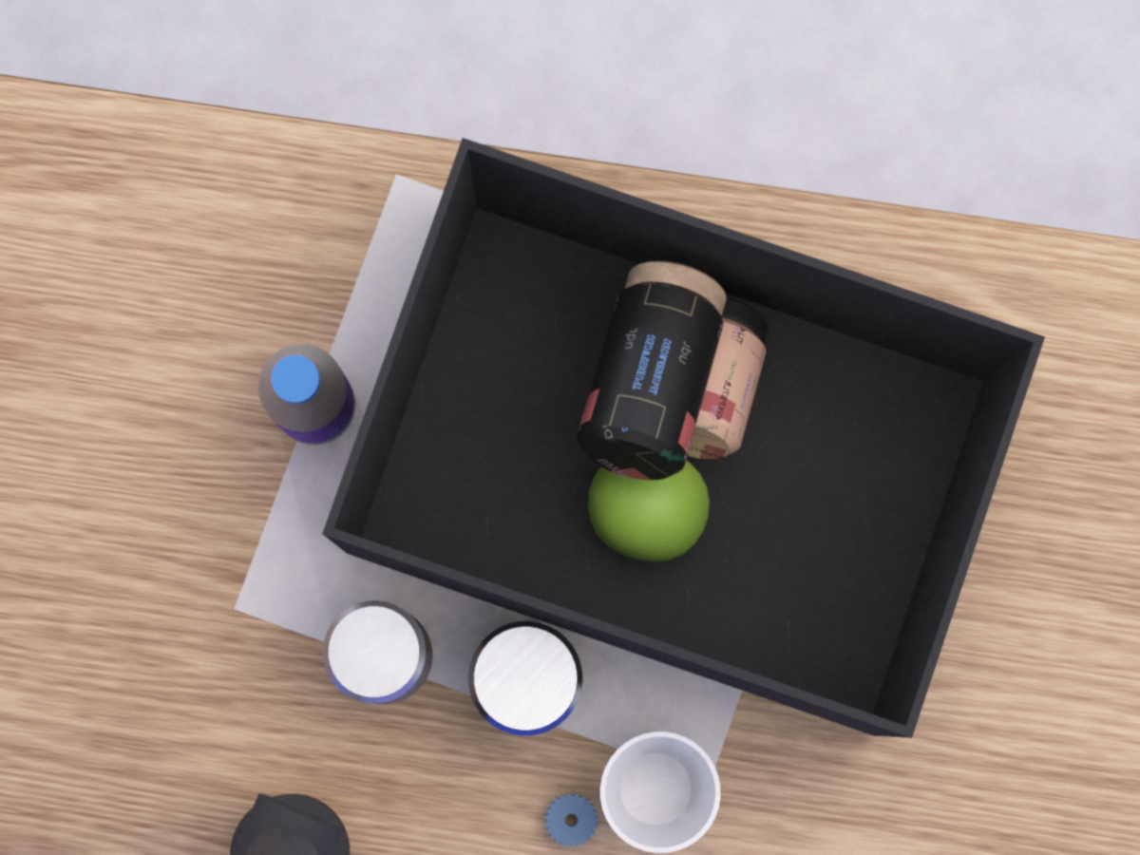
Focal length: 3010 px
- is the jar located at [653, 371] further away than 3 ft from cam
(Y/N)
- Y
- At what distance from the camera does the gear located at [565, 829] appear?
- 6.6 ft
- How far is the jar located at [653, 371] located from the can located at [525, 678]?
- 0.7 ft
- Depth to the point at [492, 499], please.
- 6.7 ft
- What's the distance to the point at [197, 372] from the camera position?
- 6.8 ft
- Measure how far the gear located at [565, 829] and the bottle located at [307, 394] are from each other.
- 1.2 ft
